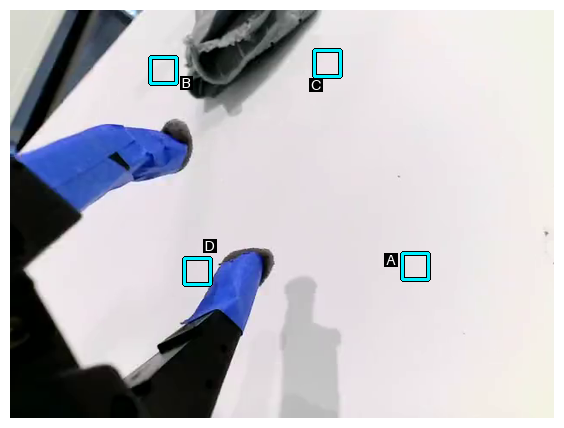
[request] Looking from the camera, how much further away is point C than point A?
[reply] My estimate is 7.3 cm.
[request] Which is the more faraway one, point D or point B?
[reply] That's point B.
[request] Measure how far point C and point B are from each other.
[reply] Approximately 22.5 cm.
